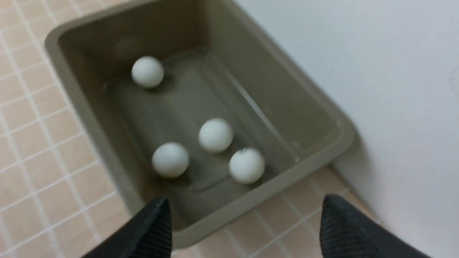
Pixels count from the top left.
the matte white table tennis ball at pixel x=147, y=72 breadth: 0.04 m.
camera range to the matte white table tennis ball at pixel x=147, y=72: 0.42 m.
